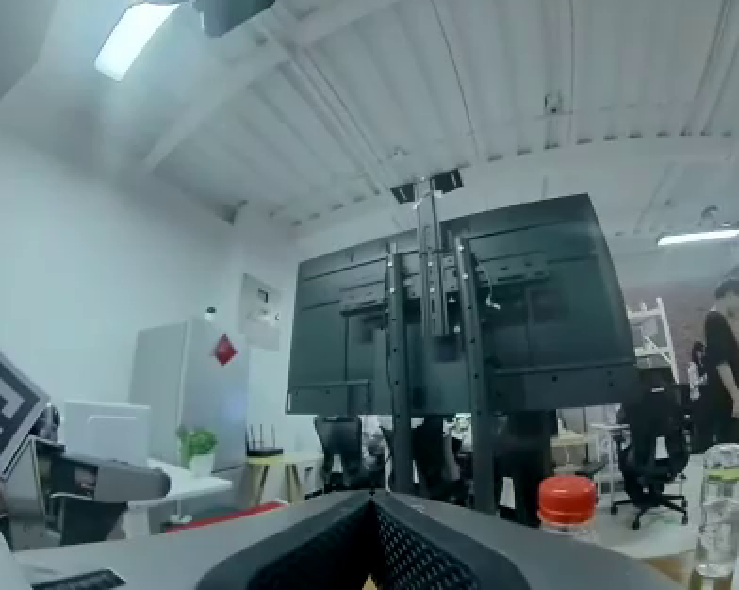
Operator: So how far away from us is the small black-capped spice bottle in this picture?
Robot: I don't see a small black-capped spice bottle.
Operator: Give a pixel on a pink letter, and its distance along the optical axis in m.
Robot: I can't answer that: there isn't a pink letter in the photo.
